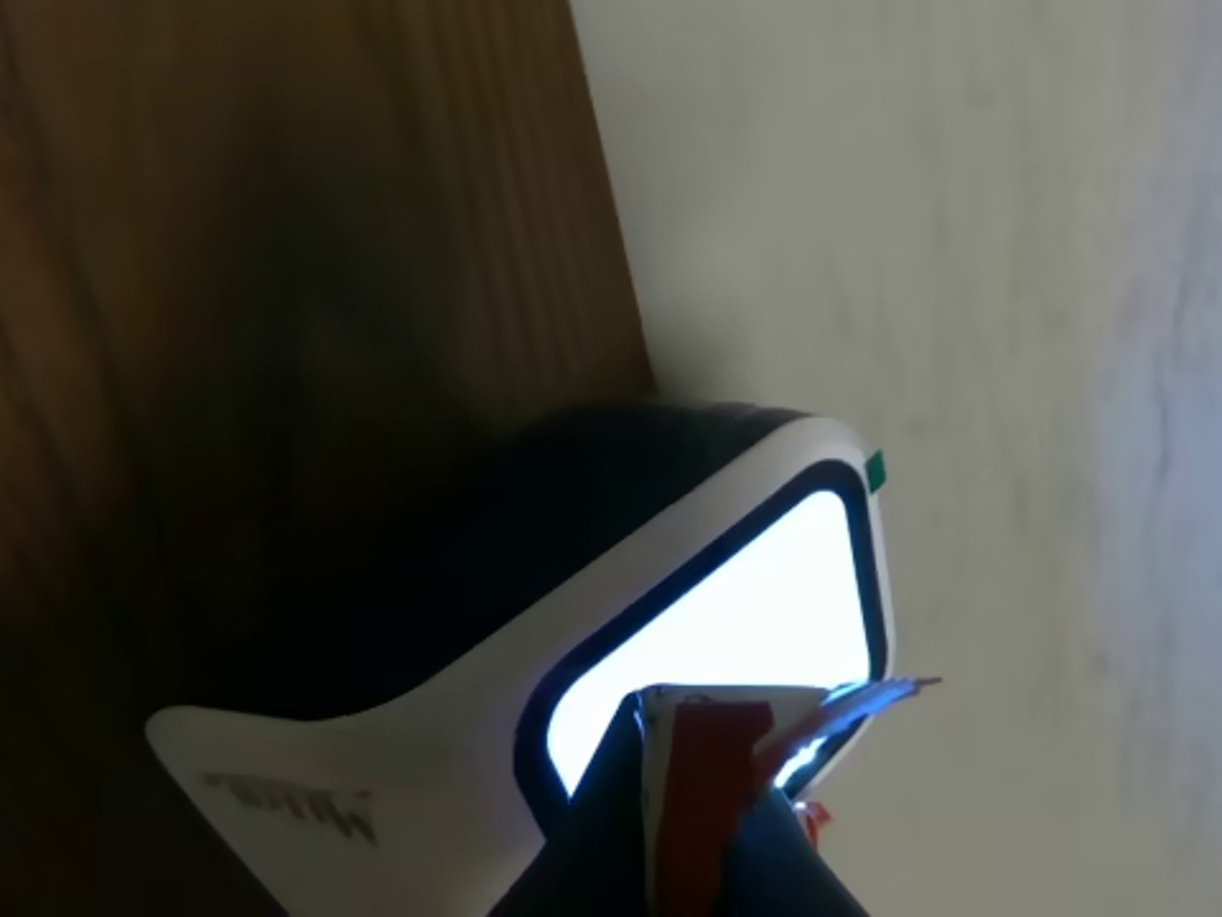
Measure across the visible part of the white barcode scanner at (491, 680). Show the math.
Real span ≈ 13.2 cm
Edges: (224, 838), (878, 453)
Span in the image = √((878 - 224)² + (838 - 453)²) = 759 px
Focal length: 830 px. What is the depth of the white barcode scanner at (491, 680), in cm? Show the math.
Distance from the camera = focal length · real span / span in the image = 830 · 13.2 / 759 = 14.4 cm
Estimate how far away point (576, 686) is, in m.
0.12
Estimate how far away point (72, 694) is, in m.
0.13
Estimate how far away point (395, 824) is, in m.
0.11
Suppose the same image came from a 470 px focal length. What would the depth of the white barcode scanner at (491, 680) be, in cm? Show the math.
Distance from the camera = focal length · real span / span in the image = 470 · 13.2 / 759 = 8.2 cm
